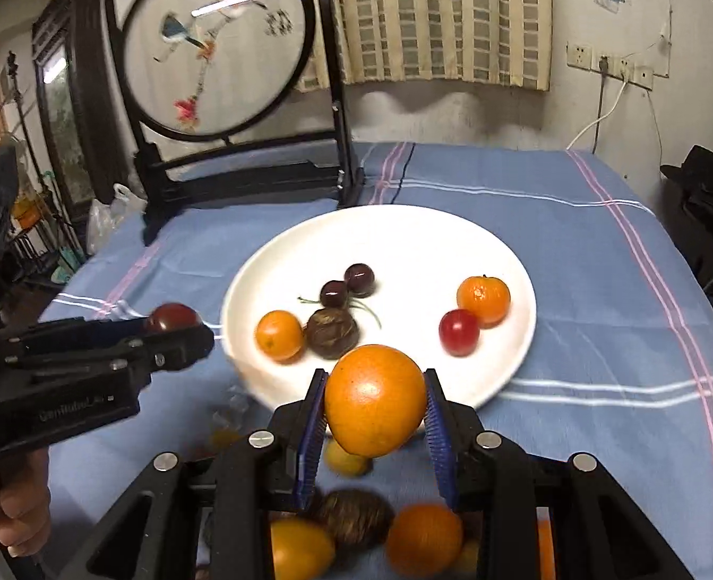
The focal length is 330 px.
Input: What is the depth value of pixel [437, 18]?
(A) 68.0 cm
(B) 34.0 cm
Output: A
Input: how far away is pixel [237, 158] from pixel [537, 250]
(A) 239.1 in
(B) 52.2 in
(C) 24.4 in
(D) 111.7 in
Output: C
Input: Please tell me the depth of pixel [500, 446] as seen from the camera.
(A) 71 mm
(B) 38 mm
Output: A
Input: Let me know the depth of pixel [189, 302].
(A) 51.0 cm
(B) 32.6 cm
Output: B
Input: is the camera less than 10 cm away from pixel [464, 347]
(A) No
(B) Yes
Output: A
